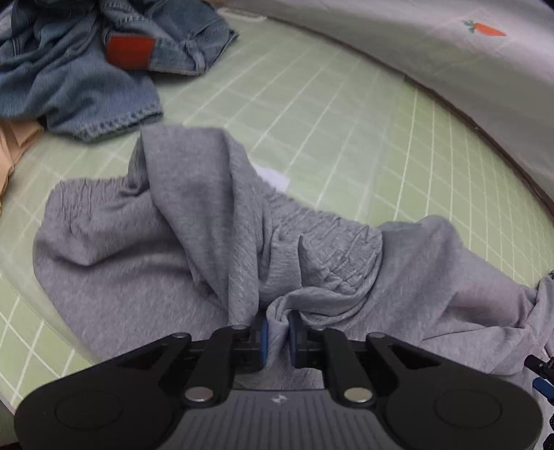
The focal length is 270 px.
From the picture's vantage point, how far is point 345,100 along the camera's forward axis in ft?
1.054

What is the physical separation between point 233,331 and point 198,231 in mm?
76

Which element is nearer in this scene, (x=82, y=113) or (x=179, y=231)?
(x=179, y=231)

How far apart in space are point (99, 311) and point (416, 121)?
0.443 m

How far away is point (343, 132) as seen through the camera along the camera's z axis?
0.291m

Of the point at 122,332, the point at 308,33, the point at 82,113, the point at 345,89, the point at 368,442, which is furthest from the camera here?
the point at 308,33

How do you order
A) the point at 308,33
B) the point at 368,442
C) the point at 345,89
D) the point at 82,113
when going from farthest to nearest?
the point at 308,33 → the point at 345,89 → the point at 82,113 → the point at 368,442

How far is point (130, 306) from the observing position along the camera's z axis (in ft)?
0.519

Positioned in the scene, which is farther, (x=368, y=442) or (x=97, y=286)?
(x=97, y=286)

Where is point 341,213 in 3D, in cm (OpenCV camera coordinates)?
(5.9, -1.1, 24.2)

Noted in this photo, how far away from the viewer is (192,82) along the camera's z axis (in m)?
0.282

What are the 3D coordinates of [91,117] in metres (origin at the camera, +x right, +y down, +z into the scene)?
(-0.194, -0.119, 0.221)

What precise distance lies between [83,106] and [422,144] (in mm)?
423

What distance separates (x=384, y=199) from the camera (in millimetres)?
262

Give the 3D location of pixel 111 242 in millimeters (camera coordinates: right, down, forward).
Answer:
(-110, 9, 157)

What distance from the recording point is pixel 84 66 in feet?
0.646

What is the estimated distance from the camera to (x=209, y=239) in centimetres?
15.5

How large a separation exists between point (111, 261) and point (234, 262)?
96 mm

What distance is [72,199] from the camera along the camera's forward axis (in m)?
0.166

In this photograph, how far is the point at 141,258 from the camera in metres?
0.168

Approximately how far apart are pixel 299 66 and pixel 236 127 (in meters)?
0.165

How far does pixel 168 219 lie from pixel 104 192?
0.071m

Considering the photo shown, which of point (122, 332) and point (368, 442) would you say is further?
point (122, 332)
